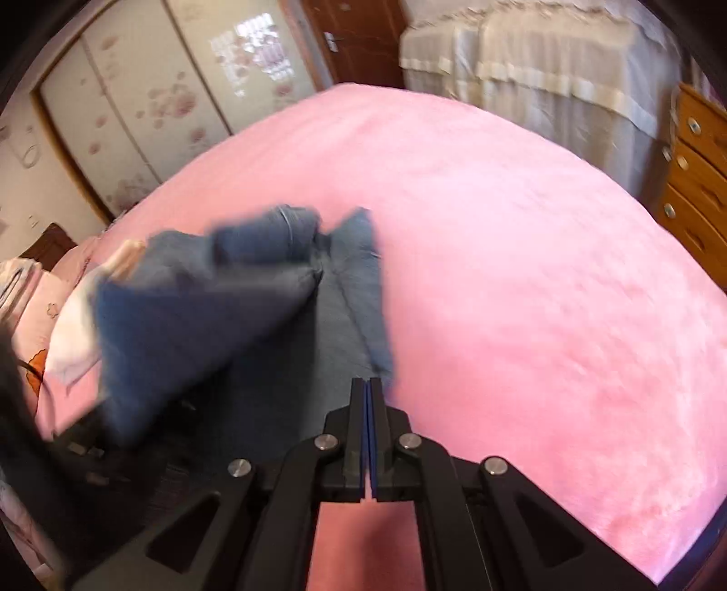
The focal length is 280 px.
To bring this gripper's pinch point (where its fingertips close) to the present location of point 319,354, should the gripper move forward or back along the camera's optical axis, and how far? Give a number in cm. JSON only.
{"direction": "forward", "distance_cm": 4.6}

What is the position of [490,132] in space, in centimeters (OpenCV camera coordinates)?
(18.9, -26.8, 31.6)

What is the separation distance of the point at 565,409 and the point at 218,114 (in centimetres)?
228.1

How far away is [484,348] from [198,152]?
2297mm

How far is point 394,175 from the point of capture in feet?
0.97

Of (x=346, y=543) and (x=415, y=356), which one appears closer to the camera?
(x=346, y=543)

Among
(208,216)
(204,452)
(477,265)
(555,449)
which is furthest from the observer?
(208,216)

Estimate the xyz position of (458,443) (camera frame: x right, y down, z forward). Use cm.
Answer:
(5.1, 6.9, 13.2)

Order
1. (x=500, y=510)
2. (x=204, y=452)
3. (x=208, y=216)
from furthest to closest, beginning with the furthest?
(x=208, y=216) > (x=204, y=452) > (x=500, y=510)

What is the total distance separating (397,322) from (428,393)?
53 millimetres

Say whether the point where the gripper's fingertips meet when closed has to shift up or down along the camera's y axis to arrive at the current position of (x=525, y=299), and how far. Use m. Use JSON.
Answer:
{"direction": "up", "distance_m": 0.046}

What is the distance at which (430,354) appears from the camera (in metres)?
0.17

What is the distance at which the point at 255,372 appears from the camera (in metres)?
0.18

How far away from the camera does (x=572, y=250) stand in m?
0.17

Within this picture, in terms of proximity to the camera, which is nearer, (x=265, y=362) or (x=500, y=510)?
(x=500, y=510)

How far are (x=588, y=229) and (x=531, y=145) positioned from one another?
190 millimetres

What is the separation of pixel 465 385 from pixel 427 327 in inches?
1.80

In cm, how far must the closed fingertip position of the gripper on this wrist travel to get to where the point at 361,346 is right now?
4.7

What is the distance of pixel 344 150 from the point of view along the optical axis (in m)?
0.39

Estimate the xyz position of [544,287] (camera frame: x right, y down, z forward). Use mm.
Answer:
(125, -19, 163)

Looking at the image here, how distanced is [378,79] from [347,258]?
2.82 meters

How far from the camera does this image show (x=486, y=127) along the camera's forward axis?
0.33 meters

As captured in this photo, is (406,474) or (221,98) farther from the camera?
(221,98)

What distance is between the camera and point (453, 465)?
0.07 meters

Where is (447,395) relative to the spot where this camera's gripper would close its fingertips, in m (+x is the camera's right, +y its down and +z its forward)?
(0.047, 0.010, 0.019)

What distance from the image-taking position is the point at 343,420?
9.3 centimetres

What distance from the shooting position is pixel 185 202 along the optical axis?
58.8 centimetres
